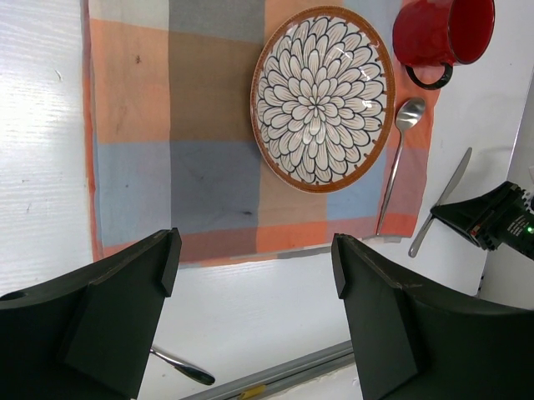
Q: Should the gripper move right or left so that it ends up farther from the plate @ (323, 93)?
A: left
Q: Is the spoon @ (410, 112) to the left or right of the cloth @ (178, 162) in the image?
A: right
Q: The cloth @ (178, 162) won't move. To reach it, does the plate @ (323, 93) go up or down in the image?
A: down
